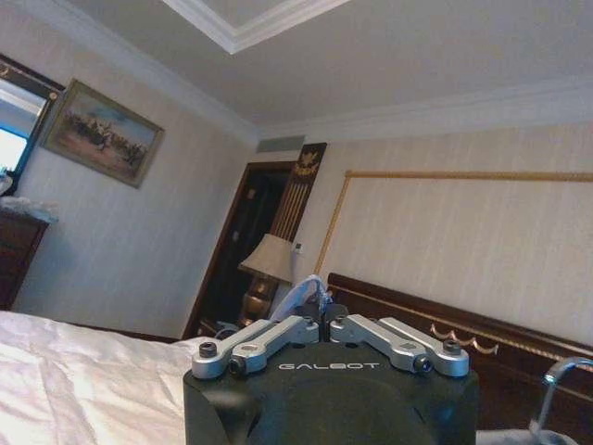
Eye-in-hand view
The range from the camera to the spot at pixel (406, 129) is 263 centimeters.
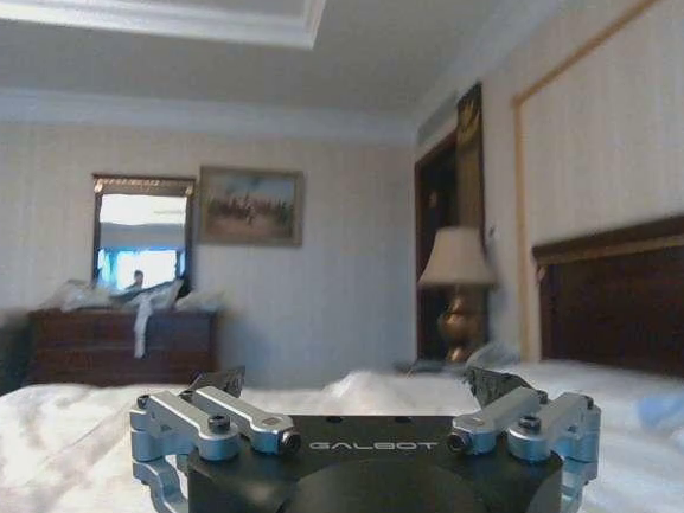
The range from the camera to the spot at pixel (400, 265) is 390 centimeters.
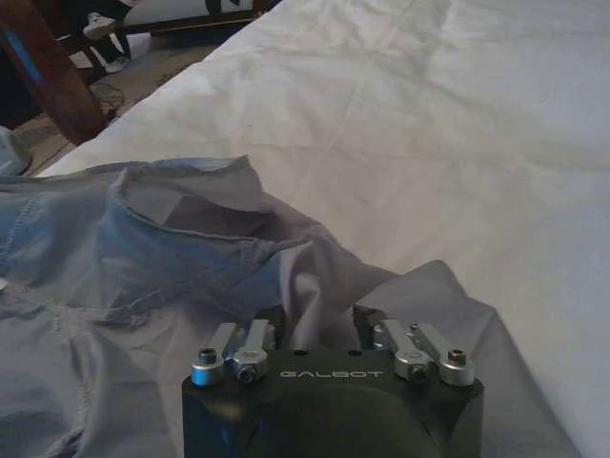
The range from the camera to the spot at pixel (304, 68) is 59 centimeters.
